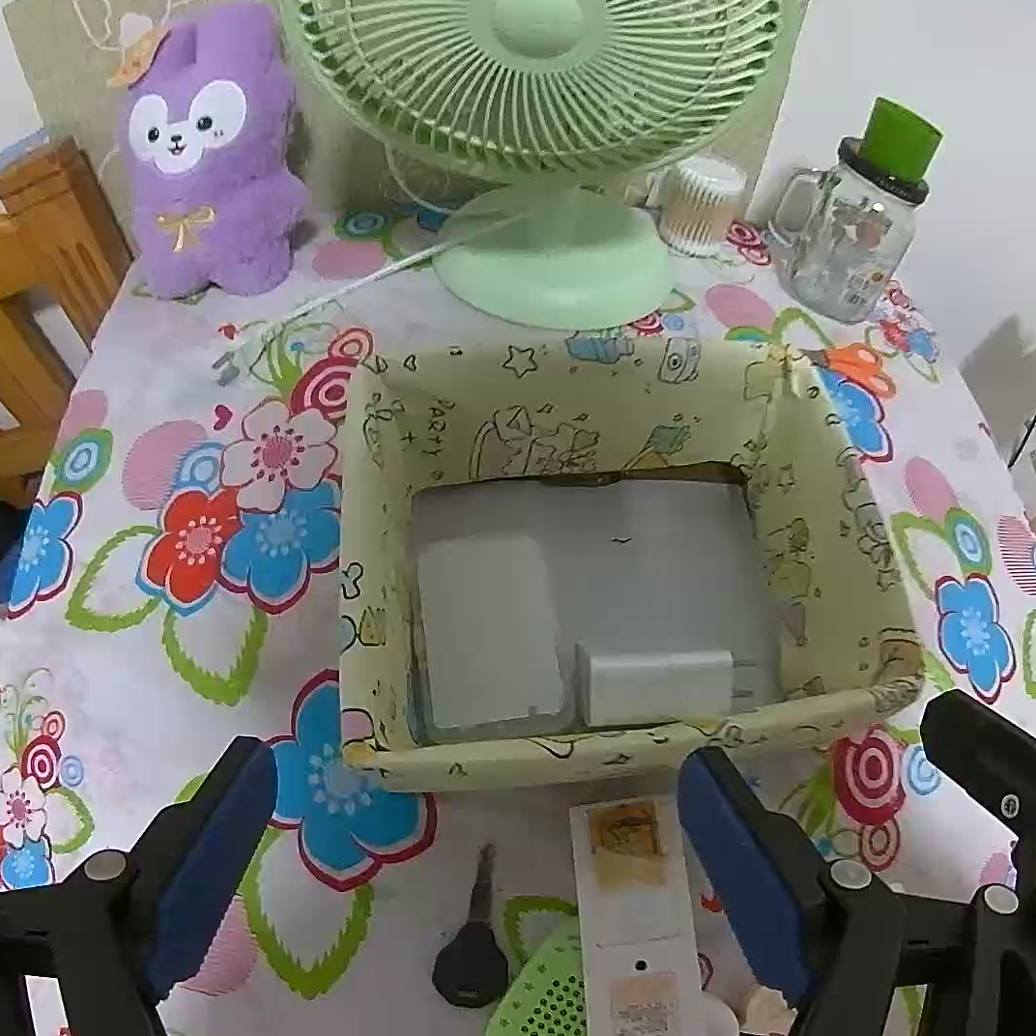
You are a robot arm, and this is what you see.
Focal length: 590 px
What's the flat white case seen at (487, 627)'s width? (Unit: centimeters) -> About 5.3 cm.
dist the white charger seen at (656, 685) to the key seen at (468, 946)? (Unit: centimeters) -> Around 13.4 cm.
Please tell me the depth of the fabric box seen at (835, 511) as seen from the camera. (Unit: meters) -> Looks like 0.207 m.
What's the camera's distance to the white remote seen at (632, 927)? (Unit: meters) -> Somewhere near 0.192 m.
